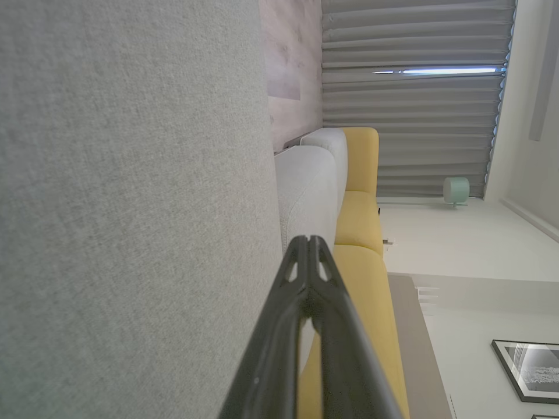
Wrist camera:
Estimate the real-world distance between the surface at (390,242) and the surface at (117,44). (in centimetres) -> 252.8
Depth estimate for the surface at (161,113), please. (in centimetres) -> 16.1
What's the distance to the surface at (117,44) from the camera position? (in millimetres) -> 134
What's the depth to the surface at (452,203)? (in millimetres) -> 3053
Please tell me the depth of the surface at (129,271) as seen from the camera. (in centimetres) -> 14.0
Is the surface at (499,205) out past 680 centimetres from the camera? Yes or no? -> no
